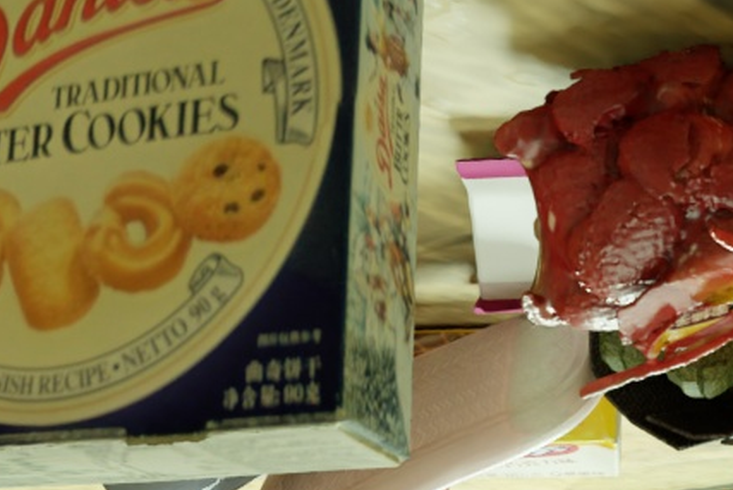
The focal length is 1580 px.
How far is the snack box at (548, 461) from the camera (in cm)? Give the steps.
Endpoints: (415, 356), (620, 469)
Real size ≈ 12.5 cm
Size in the image = √((620 - 415)² + (469 - 356)²) = 234 px
Distance from the camera = focal length × real size / size in the image = 1580 × 12.5 / 234 = 84.4 cm
